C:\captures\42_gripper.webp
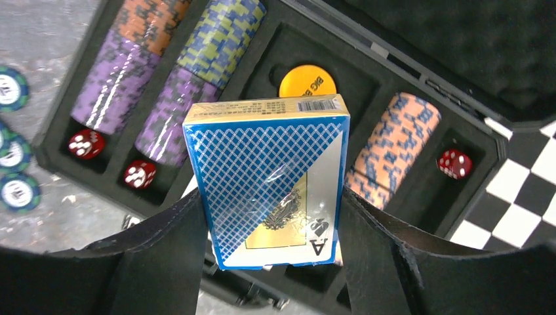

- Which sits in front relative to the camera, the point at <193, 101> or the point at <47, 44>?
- the point at <193, 101>
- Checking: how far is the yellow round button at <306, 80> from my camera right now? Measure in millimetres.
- approx. 227 millimeters
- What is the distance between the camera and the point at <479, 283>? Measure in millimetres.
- approx. 47 millimeters
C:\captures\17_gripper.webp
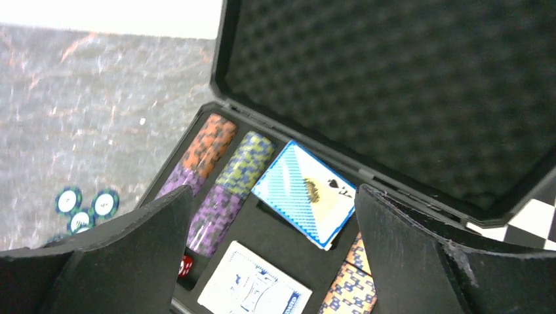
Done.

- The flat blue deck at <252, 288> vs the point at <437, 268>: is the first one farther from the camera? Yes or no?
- yes
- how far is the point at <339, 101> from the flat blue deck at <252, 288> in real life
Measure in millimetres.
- approx. 204 millimeters
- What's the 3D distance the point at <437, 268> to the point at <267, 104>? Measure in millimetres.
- approx. 280 millimeters
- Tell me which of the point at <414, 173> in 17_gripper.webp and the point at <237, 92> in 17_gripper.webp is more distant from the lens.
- the point at <237, 92> in 17_gripper.webp
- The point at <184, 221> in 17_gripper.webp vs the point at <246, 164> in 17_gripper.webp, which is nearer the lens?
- the point at <184, 221> in 17_gripper.webp
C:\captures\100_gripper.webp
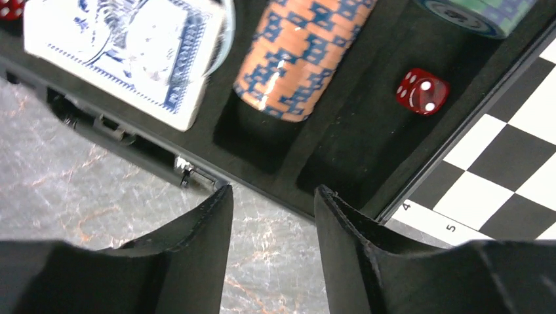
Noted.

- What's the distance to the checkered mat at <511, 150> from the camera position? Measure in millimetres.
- approx. 179 millimeters
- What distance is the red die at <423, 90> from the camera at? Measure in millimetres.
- approx. 133 millimeters
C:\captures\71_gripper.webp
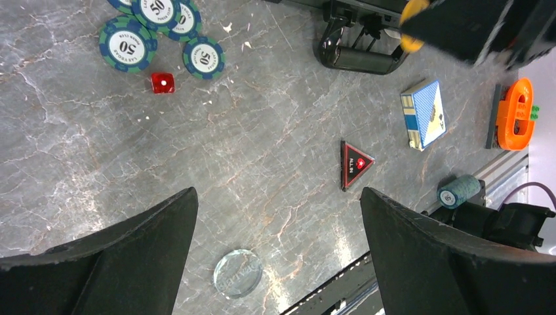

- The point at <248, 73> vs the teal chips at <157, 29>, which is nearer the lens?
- the teal chips at <157, 29>
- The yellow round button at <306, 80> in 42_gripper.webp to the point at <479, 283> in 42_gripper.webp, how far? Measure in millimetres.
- approx. 198 millimeters
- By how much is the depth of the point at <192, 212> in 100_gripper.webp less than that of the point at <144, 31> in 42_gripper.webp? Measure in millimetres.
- 91 millimeters
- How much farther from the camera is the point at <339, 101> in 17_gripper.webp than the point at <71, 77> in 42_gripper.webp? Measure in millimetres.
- 80 millimeters
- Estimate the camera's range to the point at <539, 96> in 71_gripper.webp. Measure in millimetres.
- approx. 600 millimeters
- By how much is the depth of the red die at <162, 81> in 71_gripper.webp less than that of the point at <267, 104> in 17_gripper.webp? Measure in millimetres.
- 87 millimeters
